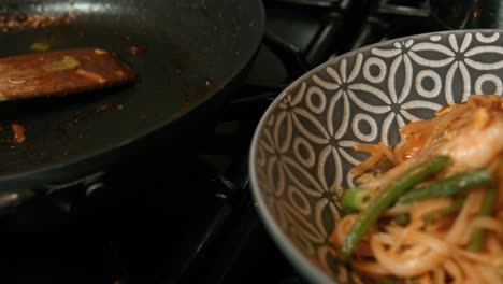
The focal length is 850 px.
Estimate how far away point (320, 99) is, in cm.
45.1
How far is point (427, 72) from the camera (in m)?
0.477
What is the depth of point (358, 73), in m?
0.467
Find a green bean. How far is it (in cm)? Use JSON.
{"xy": [388, 201], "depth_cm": 39.0}
